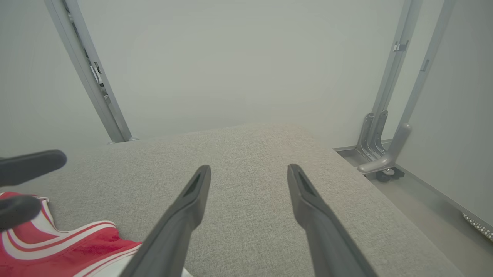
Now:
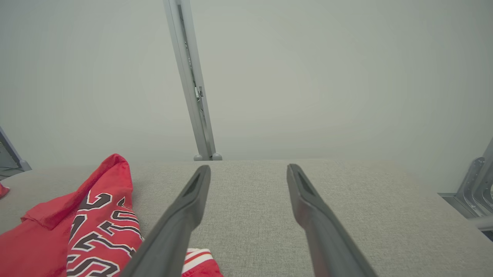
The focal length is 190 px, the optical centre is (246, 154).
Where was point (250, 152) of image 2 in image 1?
[172, 132]
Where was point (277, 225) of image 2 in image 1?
[171, 190]
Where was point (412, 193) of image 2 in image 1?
[300, 143]
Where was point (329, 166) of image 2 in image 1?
[235, 131]
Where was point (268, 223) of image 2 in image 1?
[161, 190]
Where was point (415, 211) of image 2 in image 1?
[299, 157]
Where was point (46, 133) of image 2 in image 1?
out of view
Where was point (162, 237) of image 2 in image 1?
on the gripper
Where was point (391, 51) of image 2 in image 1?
[287, 20]
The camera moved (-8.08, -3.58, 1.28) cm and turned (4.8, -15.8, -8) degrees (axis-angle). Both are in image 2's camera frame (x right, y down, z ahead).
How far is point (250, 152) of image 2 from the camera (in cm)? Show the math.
Match in image 1: (172, 132)
Lens distortion: small
Without the rotation = (172, 132) rotated by (-4.8, 15.8, 8) degrees = (230, 143)
Parallax in x = 230 - 250 = -20 px
Pixels from centre = 230 - 246 = -16 px
Depth = (focal length × move right - pixels from centre × move ahead) / parallax = (190 × (-8.08) - (-16) × 1.28) / (-20) = (-1535.2 - (-20.48)) / (-20) = -1514.72 / (-20) = 75.7 cm
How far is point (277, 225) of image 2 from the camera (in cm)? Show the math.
Match in image 1: (171, 190)
Lens distortion: small
Without the rotation = (171, 190) rotated by (-4.8, 15.8, 8) degrees = (221, 197)
Parallax in x = 221 - 277 = -56 px
Pixels from centre = 221 - 246 = -25 px
Depth = (focal length × move right - pixels from centre × move ahead) / parallax = (190 × (-8.08) - (-25) × 1.28) / (-56) = (-1535.2 - (-32)) / (-56) = -1503.2 / (-56) = 26.8 cm
